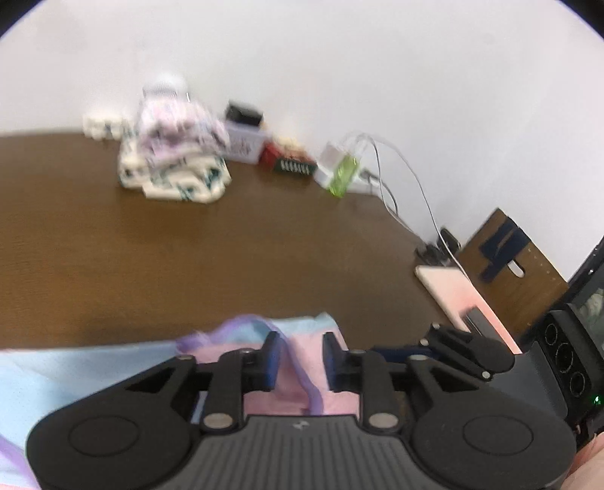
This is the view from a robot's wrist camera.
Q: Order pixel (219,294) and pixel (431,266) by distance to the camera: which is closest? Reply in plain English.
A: Pretty sure it's pixel (219,294).
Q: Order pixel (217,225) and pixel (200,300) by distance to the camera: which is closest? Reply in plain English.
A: Pretty sure it's pixel (200,300).
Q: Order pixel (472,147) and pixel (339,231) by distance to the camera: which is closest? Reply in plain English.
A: Pretty sure it's pixel (339,231).
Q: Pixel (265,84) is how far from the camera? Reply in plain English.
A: The camera is 466 mm from pixel (265,84).
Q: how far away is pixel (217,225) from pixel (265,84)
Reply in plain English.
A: About 363 mm.
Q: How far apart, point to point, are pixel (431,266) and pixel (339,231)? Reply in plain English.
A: Around 187 mm.
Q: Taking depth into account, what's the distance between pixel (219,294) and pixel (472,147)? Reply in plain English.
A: Around 1012 mm.
